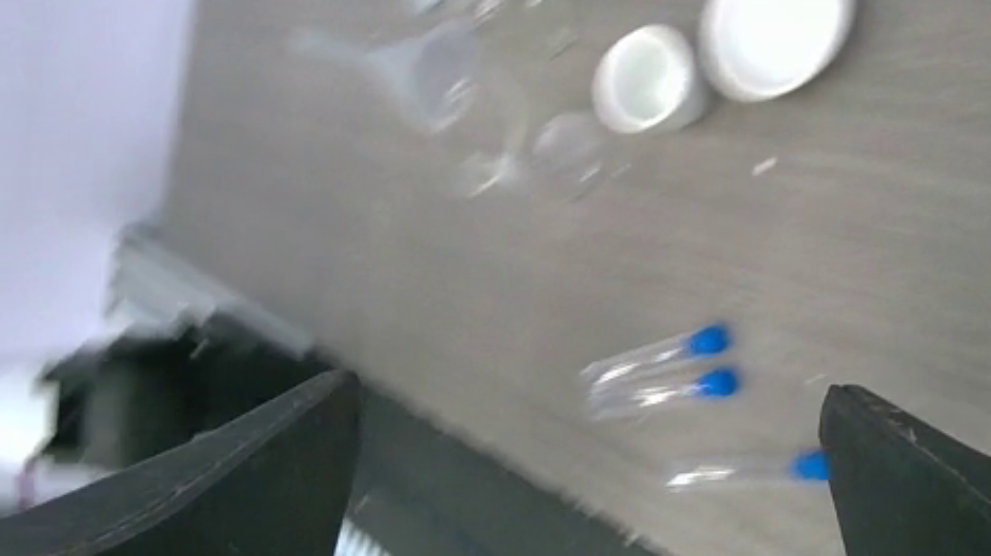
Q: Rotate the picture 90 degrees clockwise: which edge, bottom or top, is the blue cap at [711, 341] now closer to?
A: bottom
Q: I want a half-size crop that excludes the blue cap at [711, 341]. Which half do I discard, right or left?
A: right
